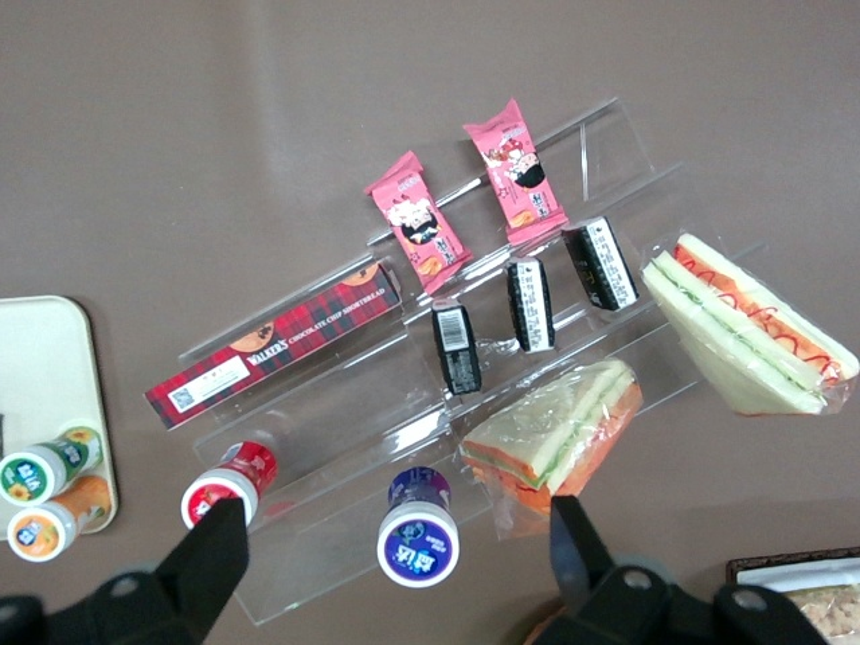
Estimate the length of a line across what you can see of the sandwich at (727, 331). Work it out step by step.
True size ≈ 15.1 cm
Endpoints: (645, 268), (830, 410)
Size in pixels = √((830 − 645)² + (410 − 268)²) = 233 px
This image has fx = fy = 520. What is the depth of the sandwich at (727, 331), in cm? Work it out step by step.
Distance from the camera = focal length × true size ÷ size in pixels = 520 × 15.1 ÷ 233 = 33.7 cm
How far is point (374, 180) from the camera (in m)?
0.537
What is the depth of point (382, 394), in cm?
56.0
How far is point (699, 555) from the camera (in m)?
0.595
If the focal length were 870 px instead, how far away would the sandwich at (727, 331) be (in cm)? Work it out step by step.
Distance from the camera = focal length × true size ÷ size in pixels = 870 × 15.1 ÷ 233 = 56.4 cm
